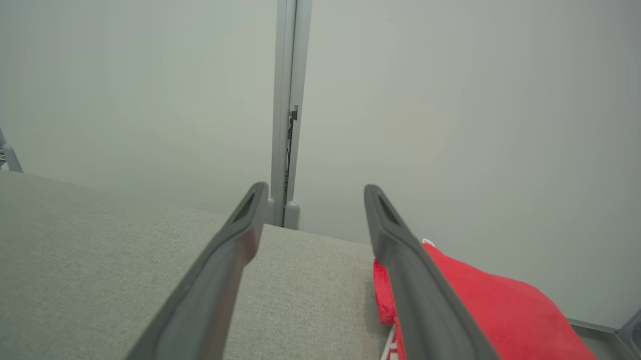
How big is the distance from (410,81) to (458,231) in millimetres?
409

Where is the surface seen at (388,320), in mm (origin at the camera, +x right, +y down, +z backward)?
(67, 136, -226)

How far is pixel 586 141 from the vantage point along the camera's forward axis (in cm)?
49.5

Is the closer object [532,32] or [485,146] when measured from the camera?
[532,32]

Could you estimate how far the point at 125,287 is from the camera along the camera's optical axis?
0.829 feet

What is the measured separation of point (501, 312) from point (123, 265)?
0.41m

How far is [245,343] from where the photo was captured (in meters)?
0.22

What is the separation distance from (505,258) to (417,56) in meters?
0.58

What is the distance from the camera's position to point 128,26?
1.869 feet

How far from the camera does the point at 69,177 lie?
79.8 centimetres

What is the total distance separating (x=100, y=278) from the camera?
0.26 meters

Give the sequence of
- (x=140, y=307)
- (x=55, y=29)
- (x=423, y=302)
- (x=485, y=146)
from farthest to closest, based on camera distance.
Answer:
(x=55, y=29) → (x=485, y=146) → (x=140, y=307) → (x=423, y=302)

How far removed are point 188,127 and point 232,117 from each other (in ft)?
0.45

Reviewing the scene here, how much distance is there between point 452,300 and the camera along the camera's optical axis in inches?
2.34

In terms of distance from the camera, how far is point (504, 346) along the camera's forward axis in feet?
0.63

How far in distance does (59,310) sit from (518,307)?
1.484ft

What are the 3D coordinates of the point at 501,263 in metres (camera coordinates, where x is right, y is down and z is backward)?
(0.505, 0.242, -0.652)

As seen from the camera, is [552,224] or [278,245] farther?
[552,224]

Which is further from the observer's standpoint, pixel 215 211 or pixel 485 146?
pixel 215 211

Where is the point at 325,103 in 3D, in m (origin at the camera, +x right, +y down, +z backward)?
(0.018, -0.167, -0.564)

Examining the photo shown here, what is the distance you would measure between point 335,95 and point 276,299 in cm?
43.5

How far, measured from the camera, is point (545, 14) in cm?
42.5

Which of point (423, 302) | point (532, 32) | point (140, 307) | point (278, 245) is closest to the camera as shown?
point (423, 302)
